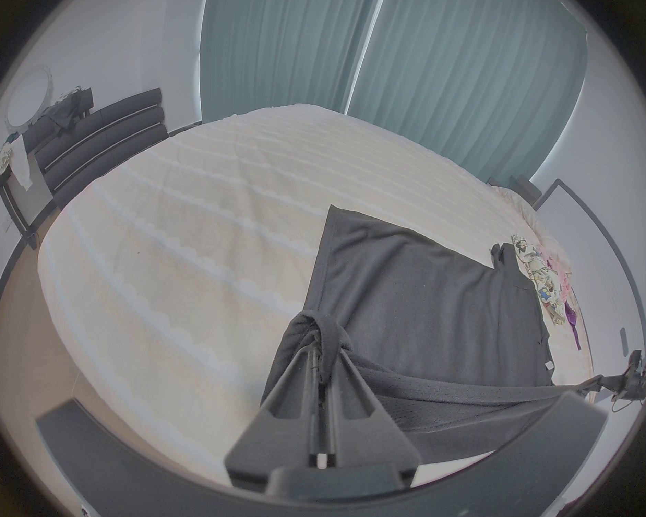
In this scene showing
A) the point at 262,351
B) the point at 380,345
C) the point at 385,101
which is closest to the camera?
the point at 262,351

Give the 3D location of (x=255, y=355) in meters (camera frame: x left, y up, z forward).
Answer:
(0.059, -0.085, 0.138)

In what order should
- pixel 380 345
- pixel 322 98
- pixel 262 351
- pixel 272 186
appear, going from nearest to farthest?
pixel 262 351 → pixel 380 345 → pixel 272 186 → pixel 322 98

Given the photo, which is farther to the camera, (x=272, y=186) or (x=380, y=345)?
(x=272, y=186)

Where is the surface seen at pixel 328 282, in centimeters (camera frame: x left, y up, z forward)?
(-0.6, -2.7, 19.8)

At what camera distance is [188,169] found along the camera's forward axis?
0.28 meters

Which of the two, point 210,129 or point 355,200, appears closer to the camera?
point 355,200

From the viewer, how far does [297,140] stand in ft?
1.52

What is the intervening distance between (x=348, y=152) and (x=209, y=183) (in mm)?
394

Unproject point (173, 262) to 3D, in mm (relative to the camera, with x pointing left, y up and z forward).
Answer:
(170, -5, 165)

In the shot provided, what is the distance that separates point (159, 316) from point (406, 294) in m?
0.28

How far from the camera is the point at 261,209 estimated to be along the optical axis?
0.816 ft

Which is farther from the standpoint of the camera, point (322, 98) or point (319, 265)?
point (322, 98)

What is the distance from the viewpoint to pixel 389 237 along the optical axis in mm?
260

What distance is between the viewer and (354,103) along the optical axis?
3.760 ft

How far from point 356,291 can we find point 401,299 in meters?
0.06

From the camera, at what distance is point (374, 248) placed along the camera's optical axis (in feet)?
0.79

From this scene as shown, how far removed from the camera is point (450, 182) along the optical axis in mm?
602

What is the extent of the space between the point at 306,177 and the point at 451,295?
1.072 feet

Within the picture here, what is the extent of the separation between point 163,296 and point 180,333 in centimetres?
4.6

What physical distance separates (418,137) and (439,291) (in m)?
1.55

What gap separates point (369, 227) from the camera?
25.6 centimetres

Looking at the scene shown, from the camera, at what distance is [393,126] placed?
3.909 ft
